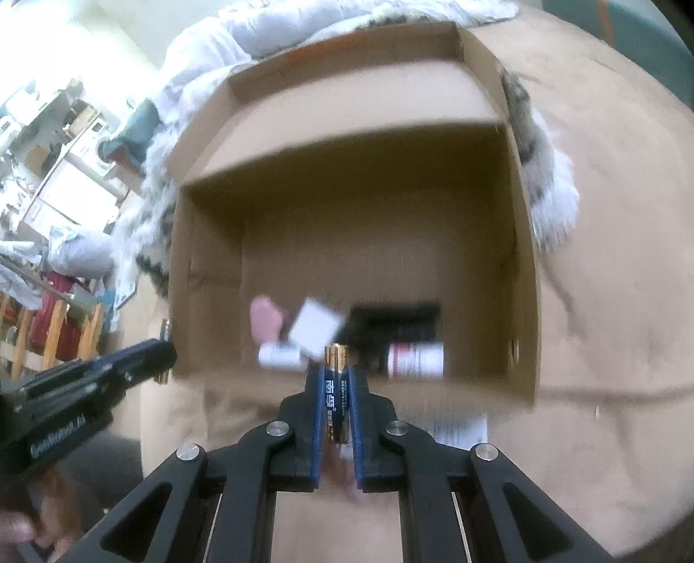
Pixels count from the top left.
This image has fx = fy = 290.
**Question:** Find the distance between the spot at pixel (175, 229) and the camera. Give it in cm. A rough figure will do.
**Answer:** About 26 centimetres.

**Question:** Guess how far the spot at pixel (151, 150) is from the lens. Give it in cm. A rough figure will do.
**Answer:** About 30 centimetres.

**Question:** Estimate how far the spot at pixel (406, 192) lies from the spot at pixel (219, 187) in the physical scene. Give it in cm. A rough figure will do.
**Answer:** About 18 centimetres.

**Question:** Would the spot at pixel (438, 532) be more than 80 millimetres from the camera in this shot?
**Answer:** No.

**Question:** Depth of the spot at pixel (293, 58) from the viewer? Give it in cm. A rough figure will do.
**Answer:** About 27 centimetres.

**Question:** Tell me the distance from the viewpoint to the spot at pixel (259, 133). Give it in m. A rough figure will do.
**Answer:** About 0.25 metres.

